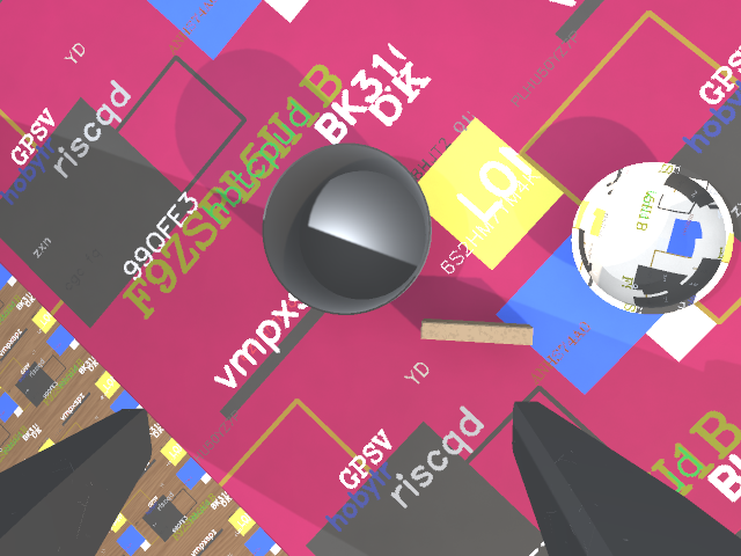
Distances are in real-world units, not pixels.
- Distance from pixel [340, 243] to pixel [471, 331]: 4.3 inches
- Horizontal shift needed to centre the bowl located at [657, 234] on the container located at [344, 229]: 7.2 inches
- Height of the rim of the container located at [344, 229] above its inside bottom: 2.3 inches
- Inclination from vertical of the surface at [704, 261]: 35°
